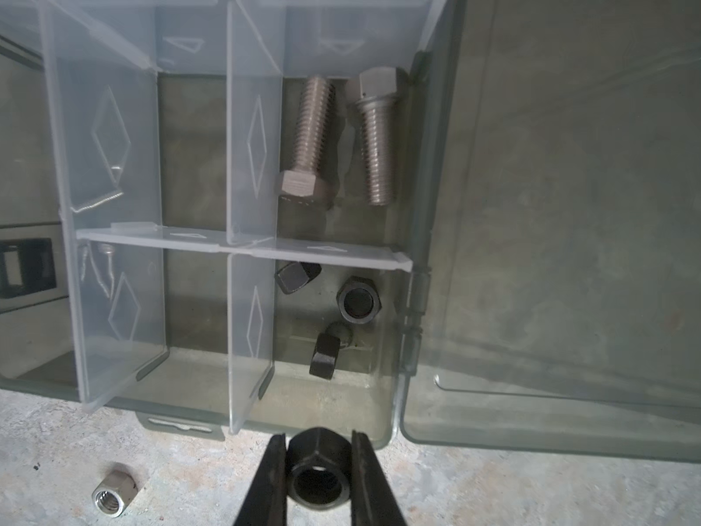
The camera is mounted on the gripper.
Q: Am I right that the point at (480, 272) is closer to the camera than the point at (270, 112), or not? Write 1 for yes and 0 for no.
A: 0
Q: Could you estimate how far the point at (102, 414) is from the camera, in inches? Digits only.
A: 7.1
Q: Range to the point at (631, 405), in inches? Digits only.
A: 6.6
Q: Find the distance between the point at (102, 414) and the point at (270, 112). (in inches) Digits only.
A: 8.4
